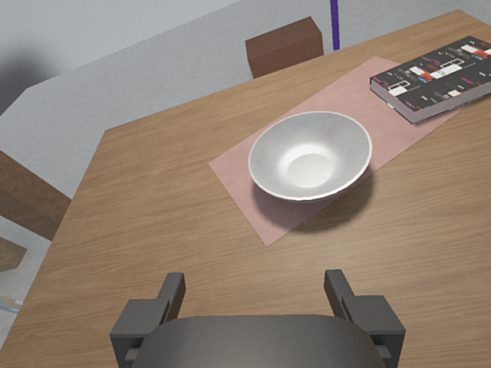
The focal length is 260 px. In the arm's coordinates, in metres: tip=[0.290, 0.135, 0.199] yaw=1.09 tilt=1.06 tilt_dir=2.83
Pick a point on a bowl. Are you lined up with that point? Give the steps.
Bowl: pixel (310, 156)
Spot straight below the gripper: (300, 333)
Error right in the picture ≈ 0.054 m
Error up in the picture ≈ 0.259 m
Picture right, in the arm's axes = (cos(yaw), sin(yaw)) = (cos(1.09), sin(1.09)) = (0.462, 0.887)
Picture up, in the arm's axes = (-sin(yaw), cos(yaw)) = (-0.887, 0.462)
Move = error right × picture right + error up × picture up = 0.054 × (0.462, 0.887) + 0.259 × (-0.887, 0.462) = (-0.205, 0.168) m
Target = tip + move = (0.290, 0.135) + (-0.205, 0.168) = (0.085, 0.303) m
Length of the move = √((-0.205)² + 0.168²) = 0.265 m
Lined up (within 0.02 m)? 0.265 ≥ 0.02, so no
